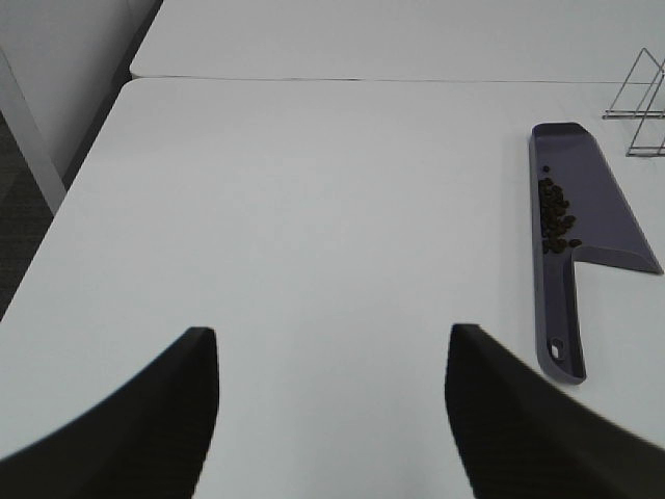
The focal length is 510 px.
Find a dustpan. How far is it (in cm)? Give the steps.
Position in the image: (582, 203)
Endpoints: (533, 255), (652, 251)
Apparent span = sqrt((652 - 533)^2 + (255 - 251)^2) = 119 px
Physical span ≈ 12.1 cm
Depth = focal length * physical span / apparent span = 510 * 12.1 / 119 = 51.9 cm
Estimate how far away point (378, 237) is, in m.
0.516
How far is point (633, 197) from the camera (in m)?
0.565
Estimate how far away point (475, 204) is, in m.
0.551
